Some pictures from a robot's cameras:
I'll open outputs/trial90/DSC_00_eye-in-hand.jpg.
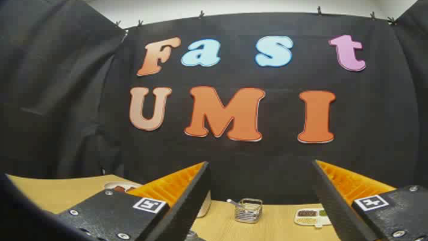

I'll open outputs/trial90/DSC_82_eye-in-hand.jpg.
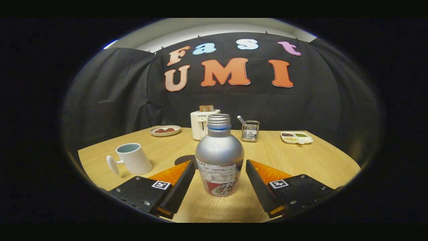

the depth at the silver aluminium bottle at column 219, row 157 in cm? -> Depth: 12.6 cm.
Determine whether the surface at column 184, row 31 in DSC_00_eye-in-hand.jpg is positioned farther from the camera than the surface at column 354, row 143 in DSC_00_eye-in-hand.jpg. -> yes
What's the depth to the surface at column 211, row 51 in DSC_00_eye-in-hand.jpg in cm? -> Somewhere near 95.1 cm.
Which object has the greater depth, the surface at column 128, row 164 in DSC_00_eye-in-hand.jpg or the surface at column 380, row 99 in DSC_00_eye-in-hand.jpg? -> The surface at column 128, row 164 in DSC_00_eye-in-hand.jpg is further away.
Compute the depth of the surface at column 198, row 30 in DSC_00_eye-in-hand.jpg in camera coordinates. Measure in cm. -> It's roughly 100.5 cm from the lens.
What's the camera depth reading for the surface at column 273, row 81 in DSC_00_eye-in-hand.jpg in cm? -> 83.5 cm from the camera.
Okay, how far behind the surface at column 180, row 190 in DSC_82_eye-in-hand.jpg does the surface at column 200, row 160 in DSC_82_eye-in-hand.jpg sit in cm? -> 5.1 cm.
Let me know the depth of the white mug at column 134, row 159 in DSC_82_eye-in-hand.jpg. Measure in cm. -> It's about 18.9 cm away.
